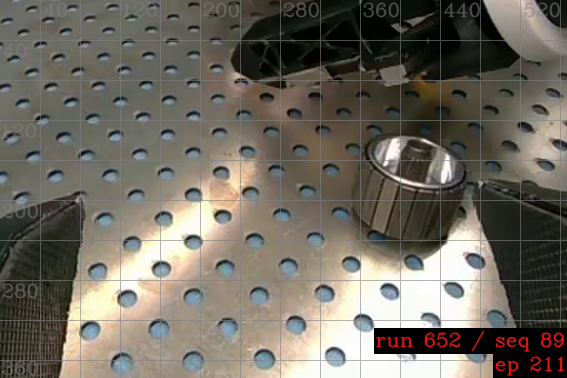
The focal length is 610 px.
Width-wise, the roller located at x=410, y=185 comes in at 3.5 cm.
